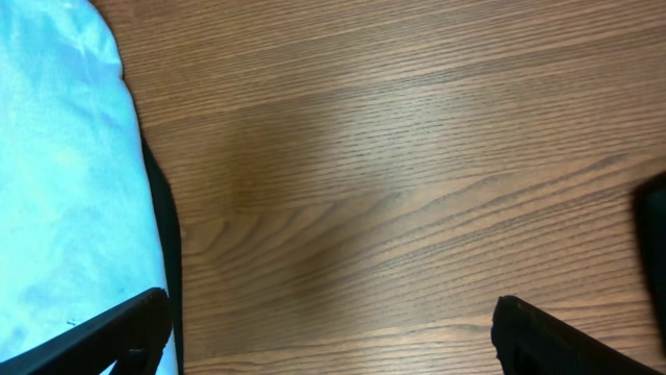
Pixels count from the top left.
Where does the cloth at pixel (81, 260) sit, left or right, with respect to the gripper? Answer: left
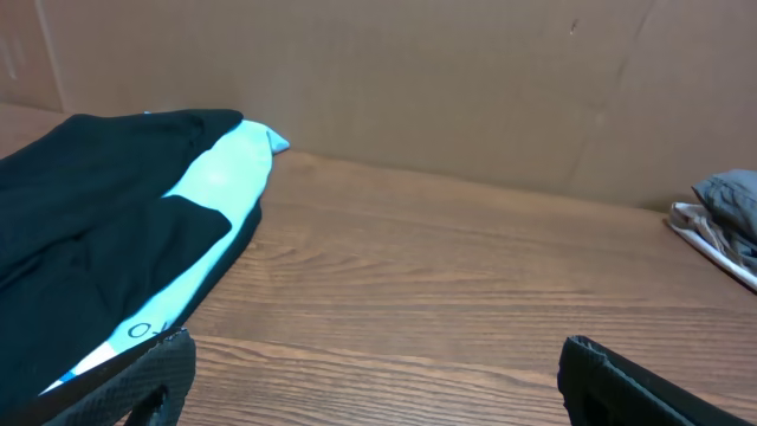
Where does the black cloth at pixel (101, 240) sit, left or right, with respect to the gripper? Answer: left
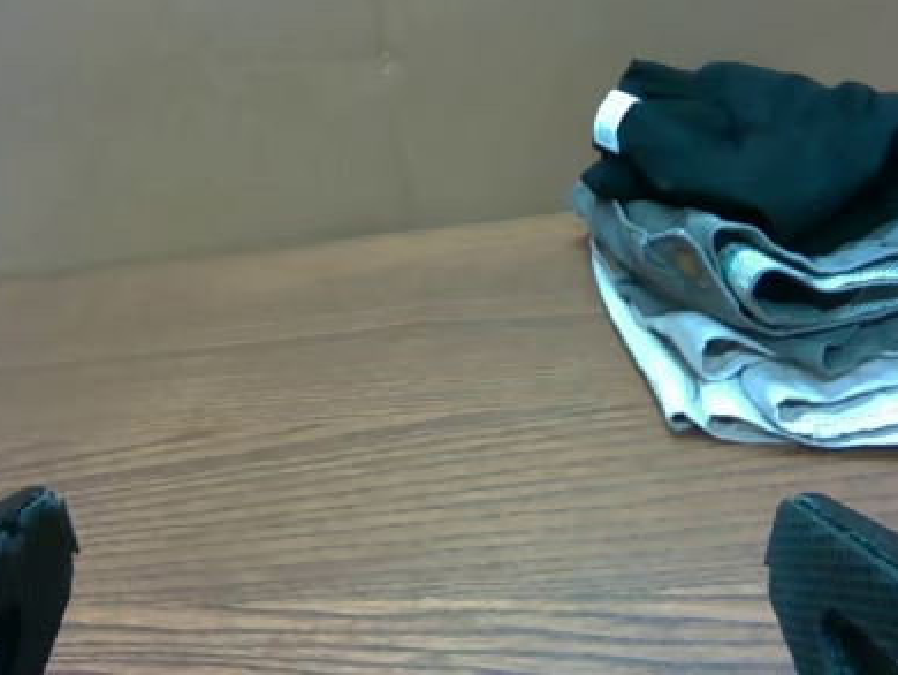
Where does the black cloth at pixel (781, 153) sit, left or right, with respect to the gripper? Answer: right
